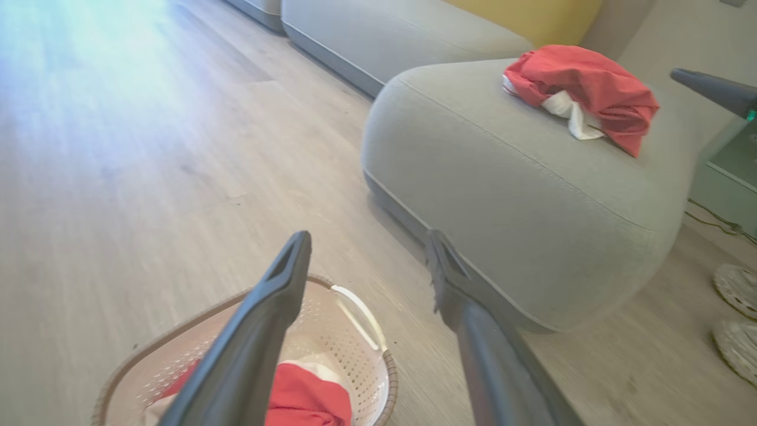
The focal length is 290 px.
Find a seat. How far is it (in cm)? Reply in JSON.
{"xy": [520, 177], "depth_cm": 44.0}
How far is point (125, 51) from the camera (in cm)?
117.8
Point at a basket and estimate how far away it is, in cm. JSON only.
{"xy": [348, 348], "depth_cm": 44.5}
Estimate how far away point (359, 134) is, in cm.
104.7
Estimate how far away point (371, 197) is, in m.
0.82
